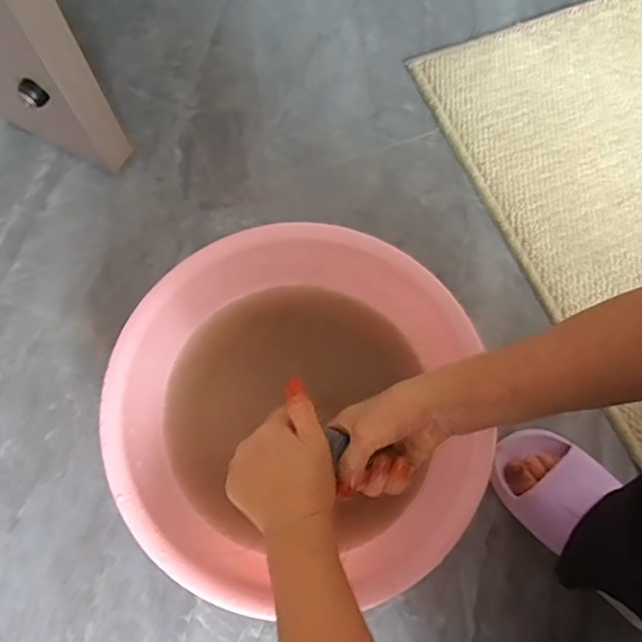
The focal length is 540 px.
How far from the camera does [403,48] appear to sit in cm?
80.3

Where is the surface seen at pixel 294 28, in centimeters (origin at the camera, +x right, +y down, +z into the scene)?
(-3.8, -42.5, 79.3)

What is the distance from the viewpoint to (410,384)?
43.0cm

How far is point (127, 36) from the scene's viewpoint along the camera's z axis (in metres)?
0.813

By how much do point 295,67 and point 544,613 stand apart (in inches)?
29.44

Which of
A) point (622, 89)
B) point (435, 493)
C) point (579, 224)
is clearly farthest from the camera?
point (622, 89)

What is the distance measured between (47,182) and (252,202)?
26.6 centimetres

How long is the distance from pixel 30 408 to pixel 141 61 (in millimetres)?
528

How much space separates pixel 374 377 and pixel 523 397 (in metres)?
0.256

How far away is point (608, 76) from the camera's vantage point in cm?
78.5

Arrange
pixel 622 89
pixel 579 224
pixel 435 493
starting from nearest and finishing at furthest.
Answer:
1. pixel 435 493
2. pixel 579 224
3. pixel 622 89

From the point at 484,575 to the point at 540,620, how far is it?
70 mm

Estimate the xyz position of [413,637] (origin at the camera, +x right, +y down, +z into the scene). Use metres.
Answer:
(0.096, 0.329, 0.568)

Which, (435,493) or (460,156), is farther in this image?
(460,156)

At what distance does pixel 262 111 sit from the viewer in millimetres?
748

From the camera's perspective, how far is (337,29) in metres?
0.794

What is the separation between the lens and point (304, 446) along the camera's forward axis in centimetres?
42.6

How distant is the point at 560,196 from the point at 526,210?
0.179ft

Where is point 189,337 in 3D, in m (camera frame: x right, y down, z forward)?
(-0.138, 0.017, 0.574)

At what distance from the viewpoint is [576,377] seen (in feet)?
1.266

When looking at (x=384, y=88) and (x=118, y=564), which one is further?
(x=384, y=88)

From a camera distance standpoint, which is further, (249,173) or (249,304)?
(249,173)

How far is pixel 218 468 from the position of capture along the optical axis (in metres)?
0.586
